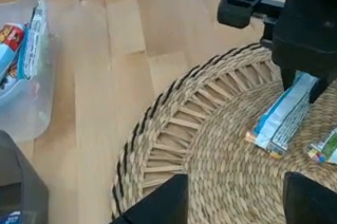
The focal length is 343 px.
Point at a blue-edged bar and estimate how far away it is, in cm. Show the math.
Pixel: (282, 117)
Edges: (275, 103), (301, 122)
Apparent size = sqrt((301 - 275)**2 + (122 - 103)**2) = 32 px
Real size ~ 3.3 cm
Depth = focal length * real size / apparent size = 343 * 3.3 / 32 = 35.4 cm
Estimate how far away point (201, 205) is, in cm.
31.7
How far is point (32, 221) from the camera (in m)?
0.305
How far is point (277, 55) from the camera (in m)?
0.268
